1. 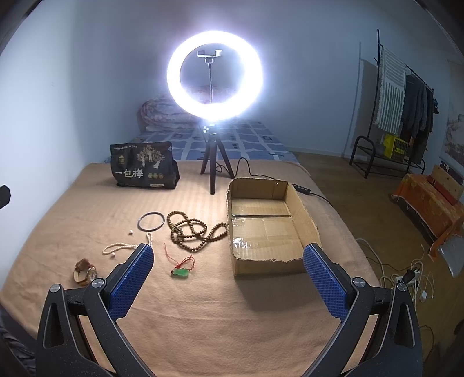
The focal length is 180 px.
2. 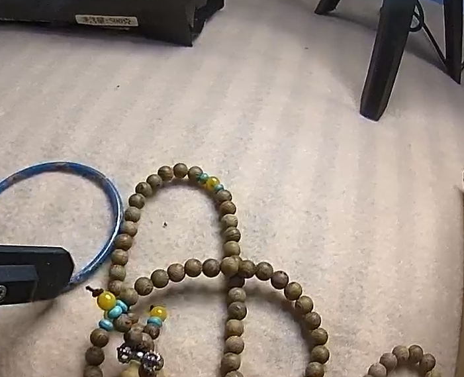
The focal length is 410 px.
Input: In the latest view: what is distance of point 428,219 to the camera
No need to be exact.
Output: about 18 cm
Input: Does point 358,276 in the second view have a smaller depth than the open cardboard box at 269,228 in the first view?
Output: yes
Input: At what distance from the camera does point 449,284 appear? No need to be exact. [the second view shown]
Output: about 16 cm
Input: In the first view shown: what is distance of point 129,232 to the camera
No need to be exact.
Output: about 37 cm
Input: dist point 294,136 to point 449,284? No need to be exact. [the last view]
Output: about 10 cm
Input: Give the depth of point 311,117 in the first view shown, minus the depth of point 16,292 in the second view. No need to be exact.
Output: 156 cm
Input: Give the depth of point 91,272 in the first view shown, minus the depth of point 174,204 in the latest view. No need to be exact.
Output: 9 cm
